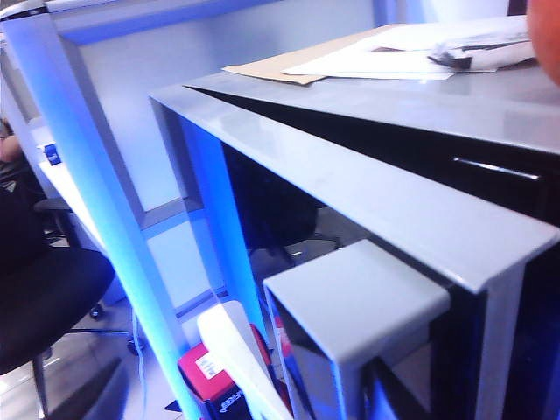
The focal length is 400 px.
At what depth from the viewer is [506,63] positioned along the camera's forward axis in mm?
222

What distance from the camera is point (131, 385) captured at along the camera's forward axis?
1.282 meters

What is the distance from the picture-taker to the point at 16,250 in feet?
4.189

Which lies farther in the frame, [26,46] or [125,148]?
[125,148]

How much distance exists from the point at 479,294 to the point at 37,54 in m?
0.431

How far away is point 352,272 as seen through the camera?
10.8cm

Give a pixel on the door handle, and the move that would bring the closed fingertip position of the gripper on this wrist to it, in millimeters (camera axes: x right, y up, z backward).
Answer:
(497,168), offset (90, 52, -57)

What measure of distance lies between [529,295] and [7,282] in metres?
1.486

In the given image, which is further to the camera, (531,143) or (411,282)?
(531,143)

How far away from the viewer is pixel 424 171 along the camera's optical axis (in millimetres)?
182

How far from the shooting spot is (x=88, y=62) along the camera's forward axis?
487 mm

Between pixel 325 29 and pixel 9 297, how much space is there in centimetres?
115.5

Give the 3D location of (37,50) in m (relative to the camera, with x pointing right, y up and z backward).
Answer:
(-0.233, 0.149, -0.375)

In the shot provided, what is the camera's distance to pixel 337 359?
86 mm

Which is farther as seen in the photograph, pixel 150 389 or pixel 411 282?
pixel 150 389

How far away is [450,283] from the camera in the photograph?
0.318ft

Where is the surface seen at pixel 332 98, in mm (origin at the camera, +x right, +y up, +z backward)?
(29, 66, -240)

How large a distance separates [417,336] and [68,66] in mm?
425

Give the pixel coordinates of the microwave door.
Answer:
(350, 188)
